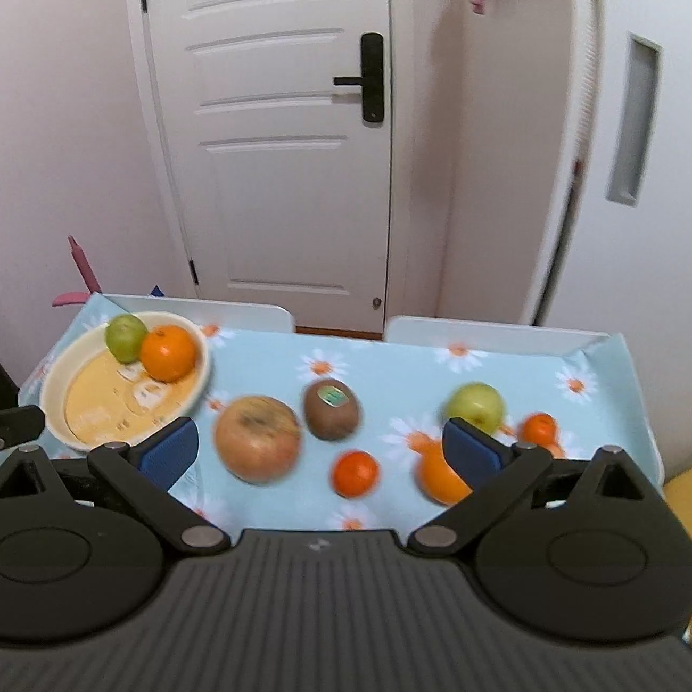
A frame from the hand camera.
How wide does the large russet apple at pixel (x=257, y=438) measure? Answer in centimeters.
6.9 centimeters.
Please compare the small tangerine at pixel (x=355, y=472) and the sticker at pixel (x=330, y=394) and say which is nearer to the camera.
The small tangerine.
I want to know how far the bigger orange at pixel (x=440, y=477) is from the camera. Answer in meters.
0.277 meters.
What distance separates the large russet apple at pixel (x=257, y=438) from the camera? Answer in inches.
11.3 inches.
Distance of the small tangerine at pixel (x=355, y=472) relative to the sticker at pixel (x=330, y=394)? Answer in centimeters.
7.8 centimeters.
